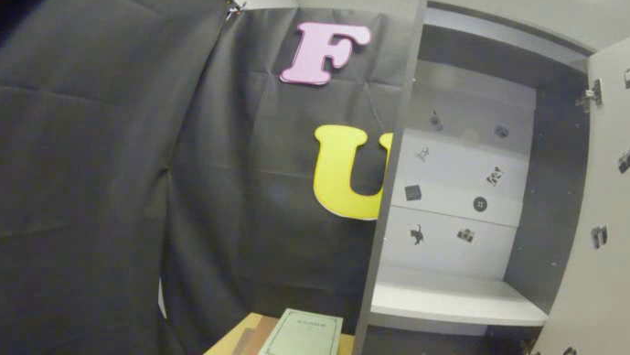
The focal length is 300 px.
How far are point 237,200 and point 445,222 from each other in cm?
66.5

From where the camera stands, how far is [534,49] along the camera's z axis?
0.432m

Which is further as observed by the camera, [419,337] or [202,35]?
[202,35]

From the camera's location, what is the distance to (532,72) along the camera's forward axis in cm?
54.7

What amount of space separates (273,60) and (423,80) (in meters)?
0.600

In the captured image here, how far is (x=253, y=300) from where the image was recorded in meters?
0.935

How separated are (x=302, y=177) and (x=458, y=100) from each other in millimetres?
542

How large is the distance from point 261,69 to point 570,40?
99.1cm

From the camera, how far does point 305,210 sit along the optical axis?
36.39 inches

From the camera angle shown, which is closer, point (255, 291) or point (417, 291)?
point (417, 291)

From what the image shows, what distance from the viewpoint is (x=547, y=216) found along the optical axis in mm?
493

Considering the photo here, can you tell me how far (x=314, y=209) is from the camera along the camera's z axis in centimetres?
92.0

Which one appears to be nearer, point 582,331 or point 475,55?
point 582,331

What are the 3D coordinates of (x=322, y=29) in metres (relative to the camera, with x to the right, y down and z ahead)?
(-0.006, -0.689, 1.064)

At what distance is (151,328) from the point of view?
816mm

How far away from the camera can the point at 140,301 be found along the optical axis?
0.808 meters

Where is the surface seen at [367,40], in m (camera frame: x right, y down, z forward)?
(0.170, -0.618, 1.028)

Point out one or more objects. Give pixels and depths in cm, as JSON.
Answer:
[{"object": "dark grey cabinet", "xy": [468, 198], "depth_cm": 67.6}]
